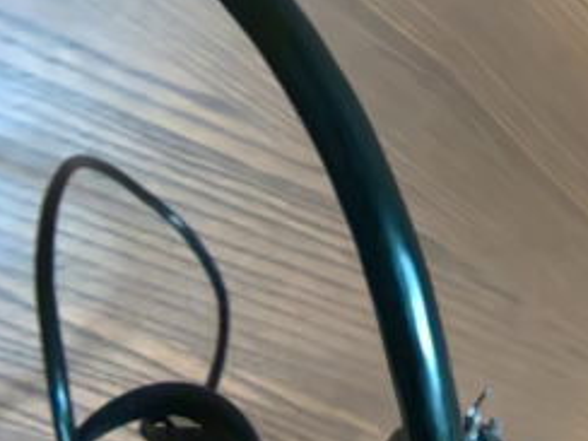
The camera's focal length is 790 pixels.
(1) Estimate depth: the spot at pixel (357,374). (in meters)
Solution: 0.474 m
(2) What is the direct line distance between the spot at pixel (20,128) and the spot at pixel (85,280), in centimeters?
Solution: 7.3 cm
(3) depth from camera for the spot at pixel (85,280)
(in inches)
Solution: 15.1 in
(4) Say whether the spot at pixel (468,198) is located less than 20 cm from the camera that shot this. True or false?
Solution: false
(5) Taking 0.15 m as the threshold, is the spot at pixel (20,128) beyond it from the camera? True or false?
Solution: true
